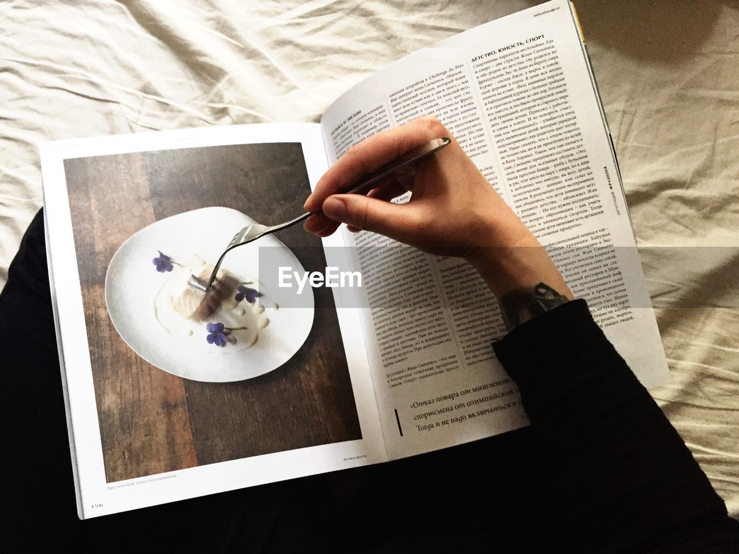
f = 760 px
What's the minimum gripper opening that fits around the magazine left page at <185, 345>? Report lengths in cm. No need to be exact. 20 cm
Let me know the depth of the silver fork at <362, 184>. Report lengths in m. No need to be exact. 0.51 m
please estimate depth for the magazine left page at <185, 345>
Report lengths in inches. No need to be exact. 21 in
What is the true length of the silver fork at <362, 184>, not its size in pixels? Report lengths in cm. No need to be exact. 20 cm
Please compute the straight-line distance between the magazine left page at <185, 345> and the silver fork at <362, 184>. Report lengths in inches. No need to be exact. 7 in
